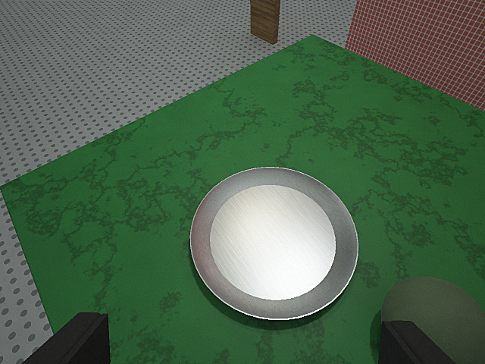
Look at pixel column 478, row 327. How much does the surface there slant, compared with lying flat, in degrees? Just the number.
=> 23
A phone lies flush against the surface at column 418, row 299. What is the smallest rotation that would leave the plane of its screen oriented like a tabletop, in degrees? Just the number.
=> 37
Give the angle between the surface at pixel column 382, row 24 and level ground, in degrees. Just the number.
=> 90
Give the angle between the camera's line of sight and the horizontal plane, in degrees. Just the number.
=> 52
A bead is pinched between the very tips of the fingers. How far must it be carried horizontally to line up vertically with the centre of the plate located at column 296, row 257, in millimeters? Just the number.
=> 126
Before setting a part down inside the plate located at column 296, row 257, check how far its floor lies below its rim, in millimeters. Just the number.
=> 11
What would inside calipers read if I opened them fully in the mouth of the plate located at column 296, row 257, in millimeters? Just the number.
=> 170
